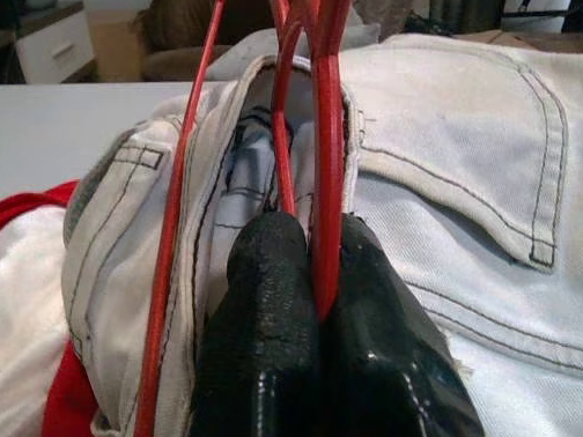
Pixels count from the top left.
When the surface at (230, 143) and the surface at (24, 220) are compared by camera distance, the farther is the surface at (24, 220).
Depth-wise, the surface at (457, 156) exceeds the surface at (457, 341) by 26 mm.
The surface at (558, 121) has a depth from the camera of 168 mm.
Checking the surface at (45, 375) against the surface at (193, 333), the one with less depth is the surface at (193, 333).
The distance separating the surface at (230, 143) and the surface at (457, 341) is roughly 79 mm.
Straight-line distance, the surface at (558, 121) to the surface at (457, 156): 47 mm.
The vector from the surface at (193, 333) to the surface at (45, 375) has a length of 108 mm.
